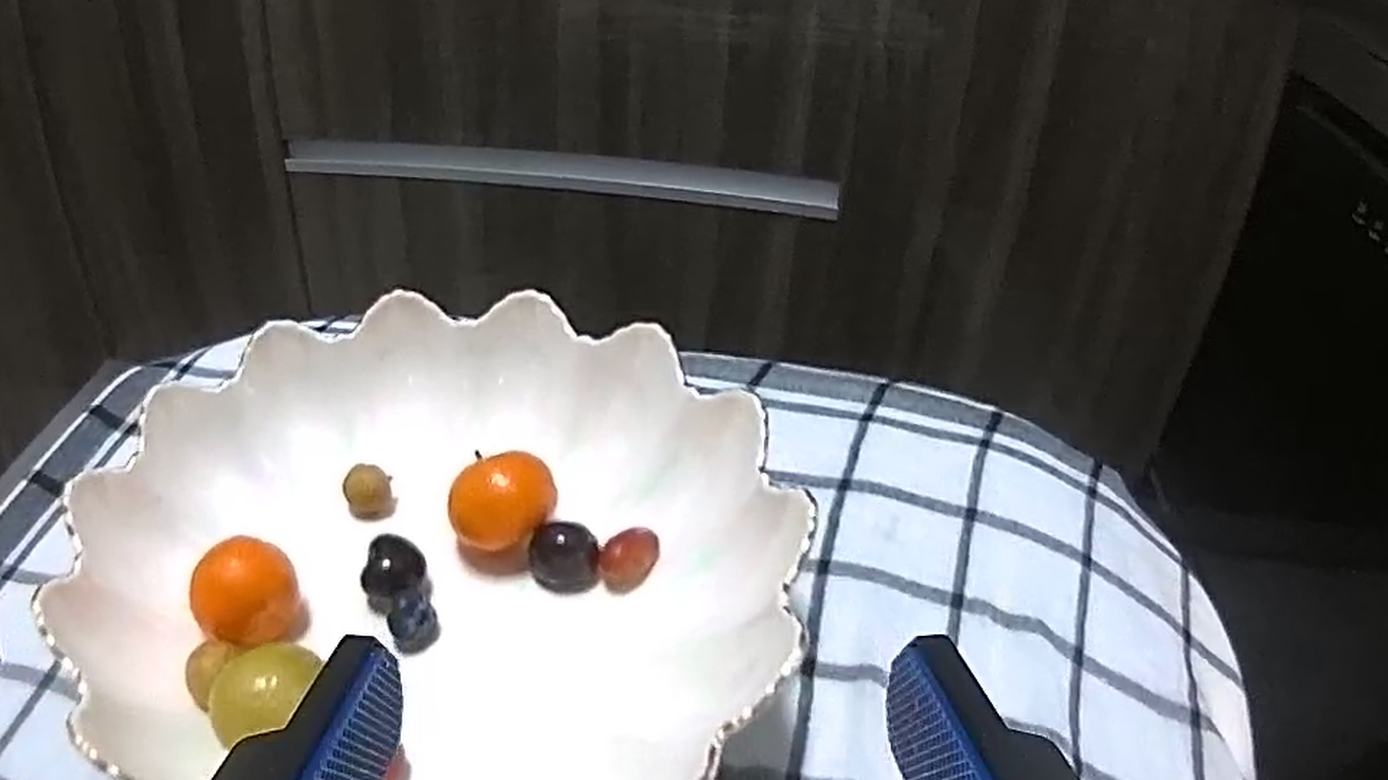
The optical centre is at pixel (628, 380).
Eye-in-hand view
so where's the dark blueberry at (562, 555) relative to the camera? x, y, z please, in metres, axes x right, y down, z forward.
(-0.032, 0.058, 0.347)

